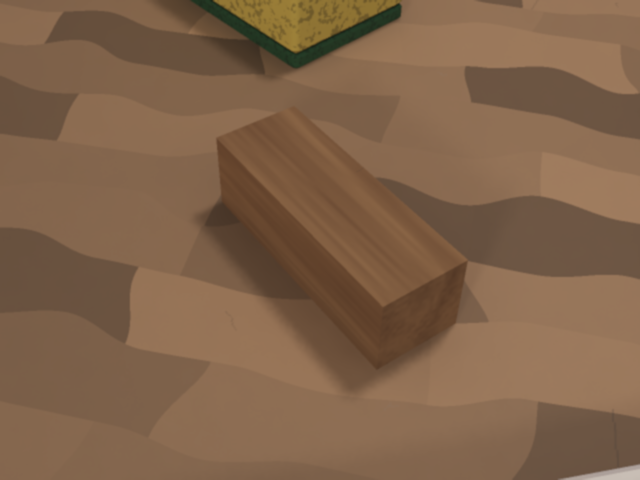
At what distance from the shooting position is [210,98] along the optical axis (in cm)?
30.6

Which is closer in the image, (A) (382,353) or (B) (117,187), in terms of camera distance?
(A) (382,353)

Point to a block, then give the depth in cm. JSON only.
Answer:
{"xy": [341, 235], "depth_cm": 22.3}

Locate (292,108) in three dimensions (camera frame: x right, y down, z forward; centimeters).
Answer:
(-0.8, -3.9, 26.1)

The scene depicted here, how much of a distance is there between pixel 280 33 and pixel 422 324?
13.7 cm

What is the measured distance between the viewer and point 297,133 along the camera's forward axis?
0.252 meters

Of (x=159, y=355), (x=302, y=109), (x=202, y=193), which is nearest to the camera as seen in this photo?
(x=159, y=355)

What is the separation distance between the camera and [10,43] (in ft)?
1.077

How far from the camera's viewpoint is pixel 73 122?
11.61 inches

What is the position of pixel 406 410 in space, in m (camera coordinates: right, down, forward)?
(0.021, 0.042, 0.216)

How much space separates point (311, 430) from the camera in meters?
0.211

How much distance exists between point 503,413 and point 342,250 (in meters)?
0.057

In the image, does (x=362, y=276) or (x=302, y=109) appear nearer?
(x=362, y=276)

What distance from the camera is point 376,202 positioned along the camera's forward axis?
232 mm

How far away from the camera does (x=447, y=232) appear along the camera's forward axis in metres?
0.260

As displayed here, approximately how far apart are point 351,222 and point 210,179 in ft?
0.218

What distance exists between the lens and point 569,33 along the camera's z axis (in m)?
0.339

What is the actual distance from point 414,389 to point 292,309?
0.134ft
